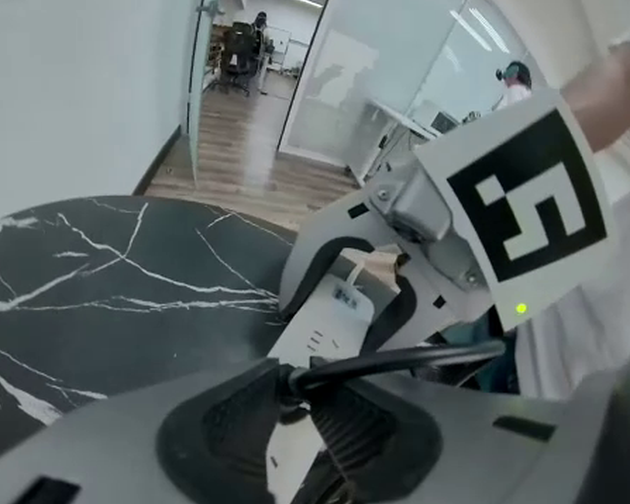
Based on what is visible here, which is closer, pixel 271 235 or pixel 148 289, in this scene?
pixel 148 289

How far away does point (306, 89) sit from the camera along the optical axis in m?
1.514

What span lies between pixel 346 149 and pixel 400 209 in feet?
6.923

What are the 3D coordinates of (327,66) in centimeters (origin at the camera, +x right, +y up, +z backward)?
(13.9, 148.6, -140.7)

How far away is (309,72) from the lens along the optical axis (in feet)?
4.668

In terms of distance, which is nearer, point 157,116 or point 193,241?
point 193,241

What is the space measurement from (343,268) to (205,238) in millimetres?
143

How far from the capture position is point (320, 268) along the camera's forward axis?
15.0 centimetres

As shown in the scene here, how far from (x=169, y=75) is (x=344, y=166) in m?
1.669

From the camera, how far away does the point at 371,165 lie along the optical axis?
1.969 m

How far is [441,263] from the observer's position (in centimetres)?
10.8

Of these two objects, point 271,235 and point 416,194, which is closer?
point 416,194

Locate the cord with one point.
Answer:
(402, 363)

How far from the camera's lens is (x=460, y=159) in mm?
73

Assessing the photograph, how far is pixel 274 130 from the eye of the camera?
7.158 feet

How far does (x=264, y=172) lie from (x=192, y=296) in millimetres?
1587

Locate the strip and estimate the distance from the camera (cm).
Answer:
(326,320), 15.1 cm

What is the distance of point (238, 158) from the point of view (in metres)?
1.565

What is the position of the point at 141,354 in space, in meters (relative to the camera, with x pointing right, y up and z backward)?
(-0.113, -0.068, -0.105)
